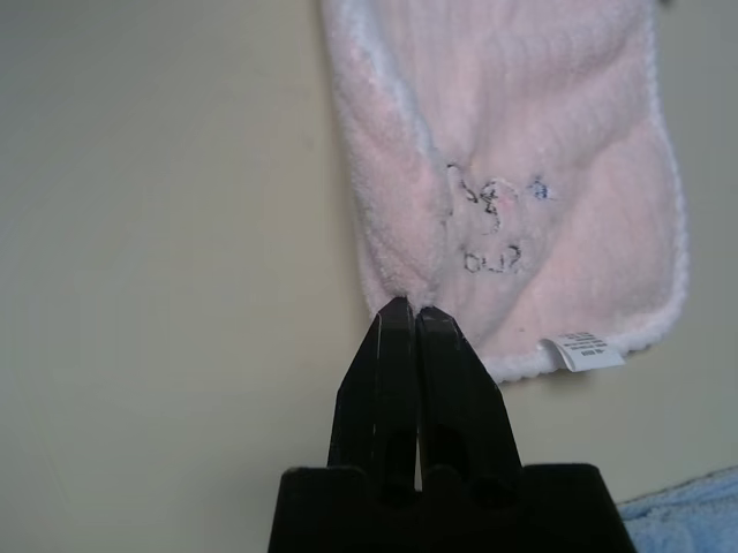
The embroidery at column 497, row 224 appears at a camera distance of 18.6 centimetres.
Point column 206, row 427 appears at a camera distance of 16.2 centimetres.
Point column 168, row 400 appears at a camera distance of 16.0 centimetres.
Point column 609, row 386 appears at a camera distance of 20.9 centimetres.
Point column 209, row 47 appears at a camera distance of 18.4 centimetres.
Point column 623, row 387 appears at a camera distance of 21.1 centimetres.
